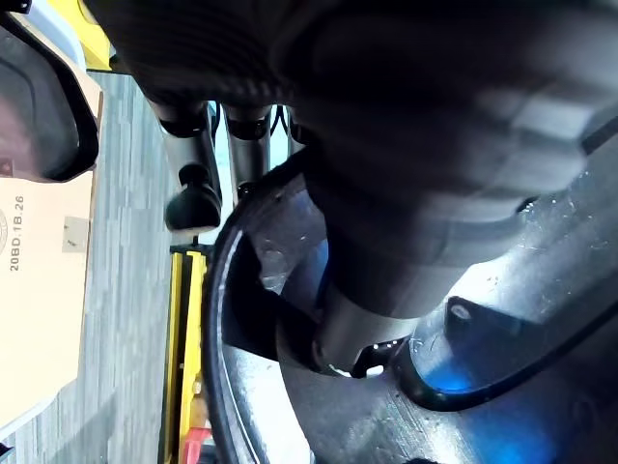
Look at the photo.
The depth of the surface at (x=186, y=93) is 9.1cm.
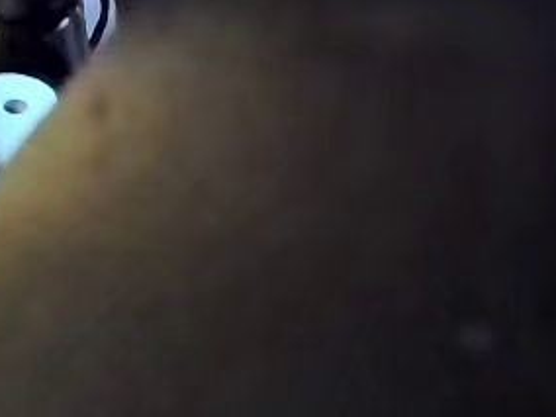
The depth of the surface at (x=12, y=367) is 6.9cm.
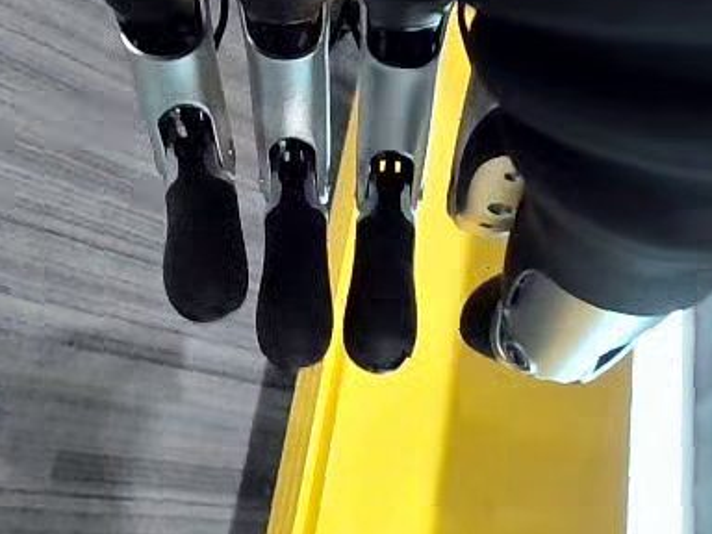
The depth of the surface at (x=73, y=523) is 55.4cm.
